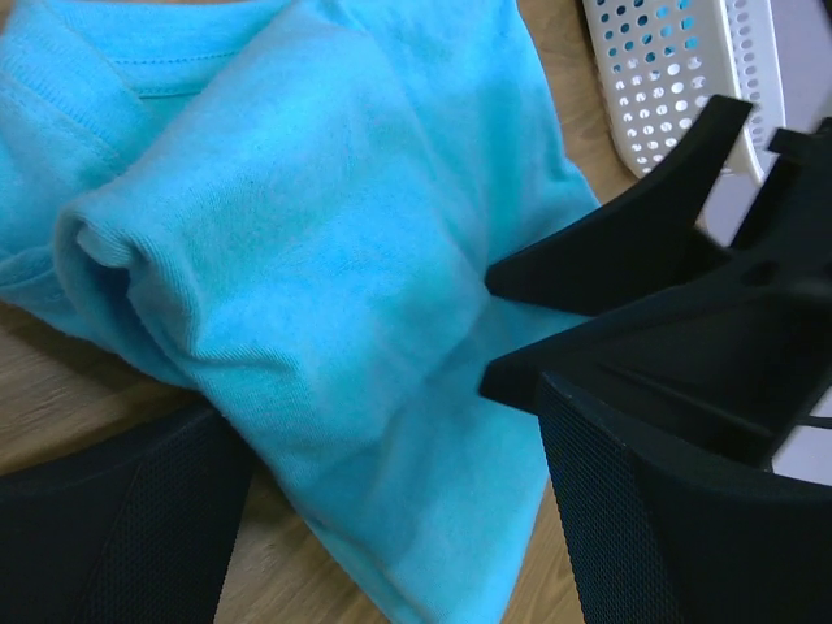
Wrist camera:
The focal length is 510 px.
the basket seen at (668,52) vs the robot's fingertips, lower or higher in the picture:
Higher.
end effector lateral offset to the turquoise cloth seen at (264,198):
Left by 29mm.
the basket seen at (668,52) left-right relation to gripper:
Right.
